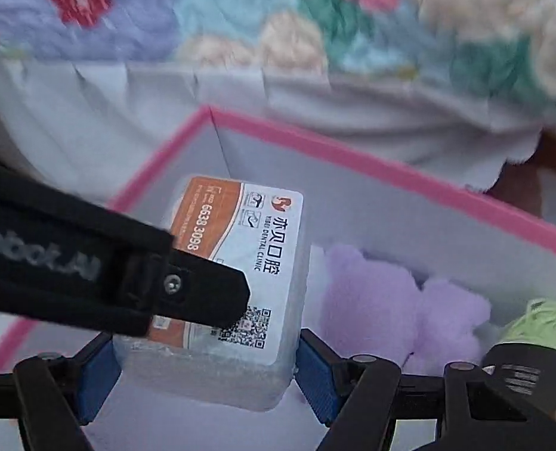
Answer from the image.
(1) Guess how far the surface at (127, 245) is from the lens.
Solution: The depth is 7.1 centimeters.
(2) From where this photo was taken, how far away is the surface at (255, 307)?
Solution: It's roughly 13.0 centimeters from the lens.
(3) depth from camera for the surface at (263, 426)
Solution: I'd say 25.2 centimeters.
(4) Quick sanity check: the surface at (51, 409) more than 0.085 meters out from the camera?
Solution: no
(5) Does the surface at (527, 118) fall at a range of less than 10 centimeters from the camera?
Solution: no
